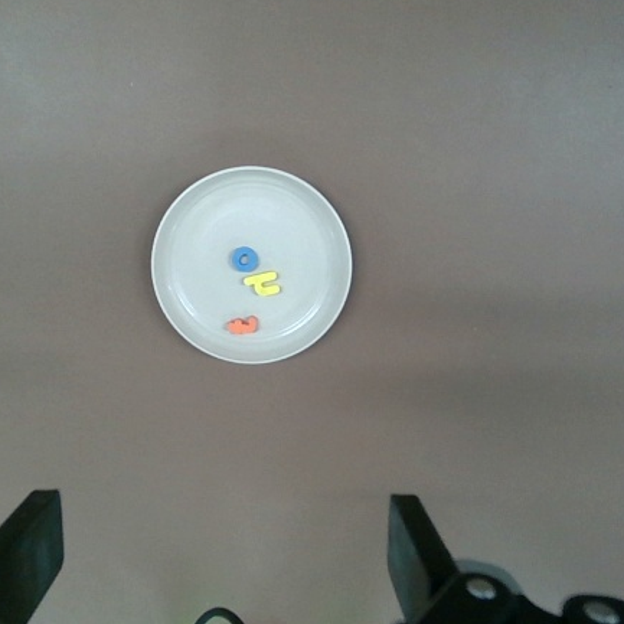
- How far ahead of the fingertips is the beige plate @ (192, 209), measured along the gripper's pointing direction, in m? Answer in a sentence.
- The forward distance from the fingertips along the gripper's axis to the beige plate @ (192, 209) is 0.407m.
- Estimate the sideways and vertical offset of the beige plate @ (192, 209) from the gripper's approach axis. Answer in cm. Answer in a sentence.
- The alignment correction needed for the beige plate @ (192, 209) in the gripper frame is 6.0cm left and 10.7cm up.
